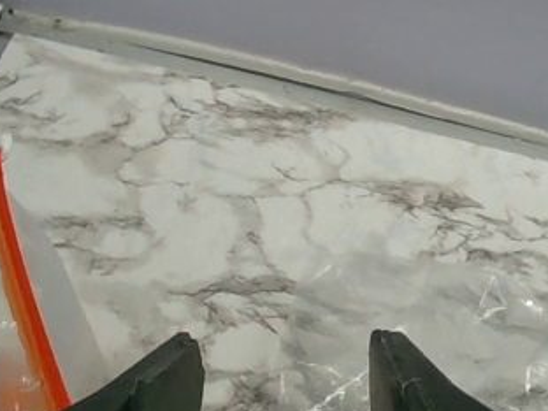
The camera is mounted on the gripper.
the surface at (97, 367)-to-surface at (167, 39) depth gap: 7.4 inches
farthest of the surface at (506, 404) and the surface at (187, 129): the surface at (187, 129)
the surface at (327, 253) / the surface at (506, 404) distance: 7.0 inches
